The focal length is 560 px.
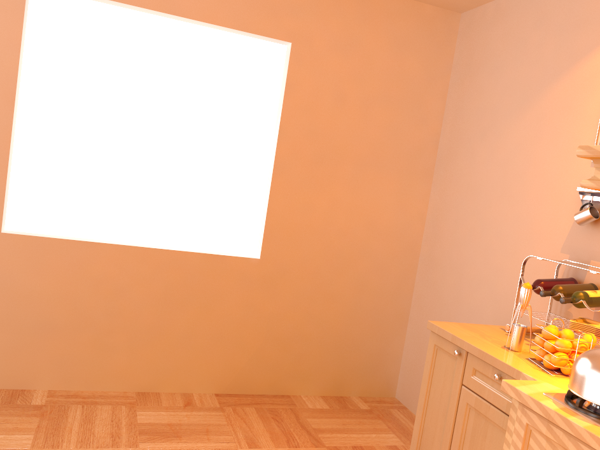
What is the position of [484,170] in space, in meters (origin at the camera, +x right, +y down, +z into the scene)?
(1.10, -0.33, 3.37)

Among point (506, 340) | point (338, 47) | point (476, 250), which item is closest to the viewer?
point (506, 340)

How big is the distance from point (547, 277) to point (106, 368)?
253cm

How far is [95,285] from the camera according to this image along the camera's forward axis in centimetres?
331

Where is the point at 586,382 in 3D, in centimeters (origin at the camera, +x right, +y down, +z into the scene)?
(85, 47, 167)

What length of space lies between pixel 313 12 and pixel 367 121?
2.50 feet

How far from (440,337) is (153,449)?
4.98 ft

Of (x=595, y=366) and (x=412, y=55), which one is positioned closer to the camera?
(x=595, y=366)

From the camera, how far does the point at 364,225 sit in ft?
12.4

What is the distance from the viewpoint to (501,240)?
3147mm

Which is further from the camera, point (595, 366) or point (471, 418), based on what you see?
point (471, 418)

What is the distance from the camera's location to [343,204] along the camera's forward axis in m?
3.72

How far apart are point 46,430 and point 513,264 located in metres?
2.57

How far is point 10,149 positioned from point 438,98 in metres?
2.67

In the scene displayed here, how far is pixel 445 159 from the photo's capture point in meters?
3.78

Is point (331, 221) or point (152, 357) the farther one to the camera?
point (331, 221)

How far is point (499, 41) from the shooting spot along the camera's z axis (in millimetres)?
3386

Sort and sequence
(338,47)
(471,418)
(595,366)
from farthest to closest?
(338,47) → (471,418) → (595,366)

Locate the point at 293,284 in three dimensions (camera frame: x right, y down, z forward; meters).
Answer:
(-0.05, 0.39, 3.69)

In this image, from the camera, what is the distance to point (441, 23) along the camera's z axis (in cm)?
378

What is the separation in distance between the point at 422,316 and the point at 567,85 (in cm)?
173

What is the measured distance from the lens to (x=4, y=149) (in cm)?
308

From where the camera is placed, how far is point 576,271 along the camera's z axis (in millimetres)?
2623
